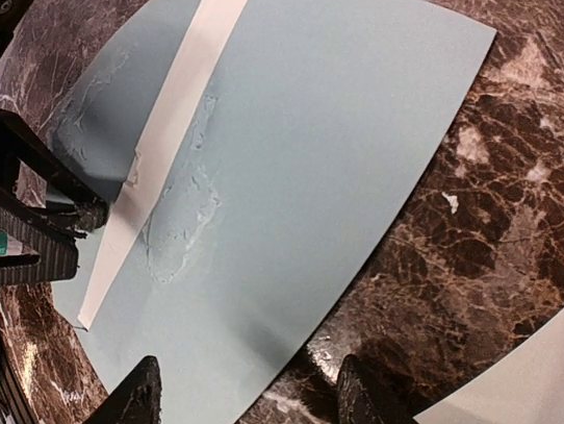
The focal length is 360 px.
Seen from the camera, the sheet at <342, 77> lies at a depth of 105 millimetres.
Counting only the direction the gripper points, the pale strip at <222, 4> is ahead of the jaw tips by 100 millimetres.
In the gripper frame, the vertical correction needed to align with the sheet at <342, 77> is 74 millimetres up.
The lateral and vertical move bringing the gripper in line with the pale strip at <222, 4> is 12 millimetres to the left and 100 millimetres up.
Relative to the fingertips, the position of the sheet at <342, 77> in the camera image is higher.
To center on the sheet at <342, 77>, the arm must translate right.
